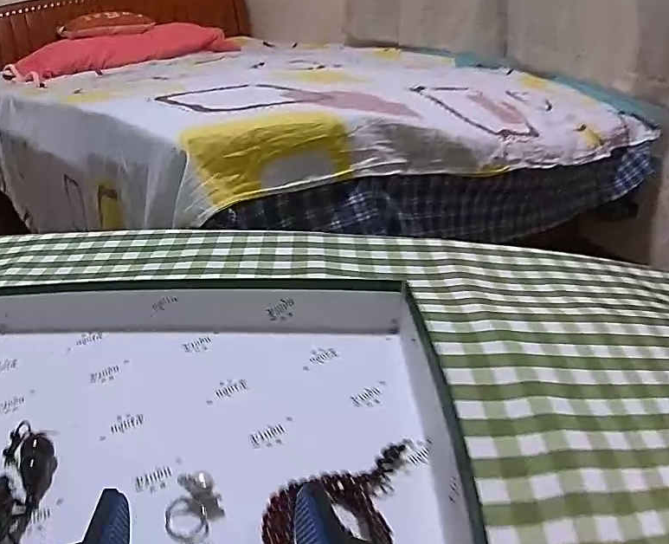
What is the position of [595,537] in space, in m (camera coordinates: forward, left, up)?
(0.202, -0.128, -0.111)

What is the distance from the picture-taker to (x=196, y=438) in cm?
24.3

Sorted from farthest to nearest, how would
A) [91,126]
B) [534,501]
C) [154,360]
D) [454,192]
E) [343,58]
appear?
[343,58]
[454,192]
[91,126]
[154,360]
[534,501]

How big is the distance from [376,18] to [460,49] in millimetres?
441

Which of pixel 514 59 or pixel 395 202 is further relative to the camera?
pixel 514 59

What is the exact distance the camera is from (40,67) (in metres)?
1.752

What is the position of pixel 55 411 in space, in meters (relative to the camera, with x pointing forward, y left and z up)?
(0.250, 0.149, -0.073)

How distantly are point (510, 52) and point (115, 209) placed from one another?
1.499 m

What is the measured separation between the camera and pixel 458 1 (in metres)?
1.673

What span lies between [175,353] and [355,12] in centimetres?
212.2

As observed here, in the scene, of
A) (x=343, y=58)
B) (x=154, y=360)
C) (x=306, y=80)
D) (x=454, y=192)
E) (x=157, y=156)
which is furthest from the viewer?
(x=343, y=58)

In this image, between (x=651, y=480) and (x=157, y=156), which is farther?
(x=157, y=156)

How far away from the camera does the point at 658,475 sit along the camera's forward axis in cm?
23.7

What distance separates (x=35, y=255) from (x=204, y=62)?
133.6cm

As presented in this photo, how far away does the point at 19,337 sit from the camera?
12.25 inches

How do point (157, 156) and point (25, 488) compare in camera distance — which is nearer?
point (25, 488)

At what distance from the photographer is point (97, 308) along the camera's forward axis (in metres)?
0.317

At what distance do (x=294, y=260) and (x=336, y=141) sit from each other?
0.781ft

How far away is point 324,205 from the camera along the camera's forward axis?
0.651 meters

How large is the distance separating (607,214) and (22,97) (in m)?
1.751

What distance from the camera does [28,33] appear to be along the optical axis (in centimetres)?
199.6

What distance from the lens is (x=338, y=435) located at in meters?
0.252

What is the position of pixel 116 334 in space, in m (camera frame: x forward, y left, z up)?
(0.319, 0.139, -0.038)
